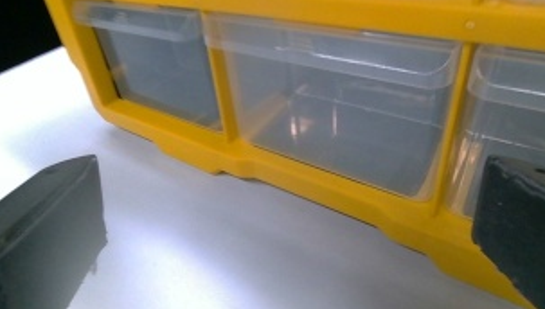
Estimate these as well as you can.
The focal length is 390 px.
bottom-row drawer in frame - true
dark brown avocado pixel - no dark brown avocado in this image
